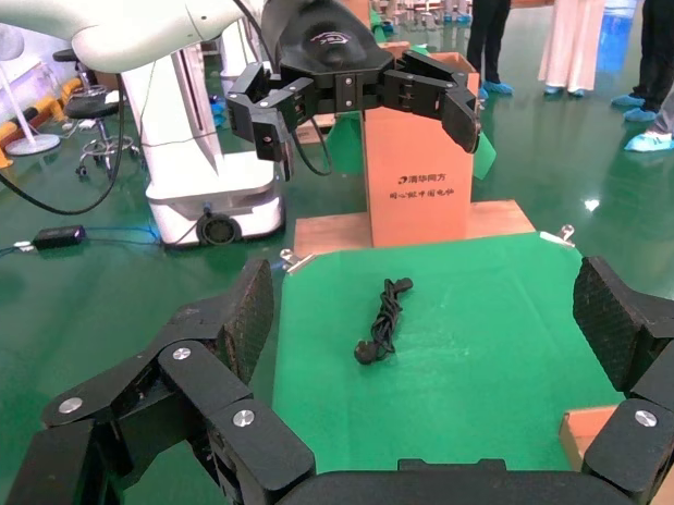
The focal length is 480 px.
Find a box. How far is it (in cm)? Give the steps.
Location: (417, 162)
Edges: (366, 178), (472, 173)
Apparent span = √((472 − 366)² + (178 − 173)²) = 106 px
Real span ≈ 41.8 cm
Depth = focal length × real span / apparent span = 480 × 41.8 / 106 = 189.3 cm
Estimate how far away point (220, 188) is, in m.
2.230
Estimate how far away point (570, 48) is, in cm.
391.7
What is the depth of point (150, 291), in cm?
211.0
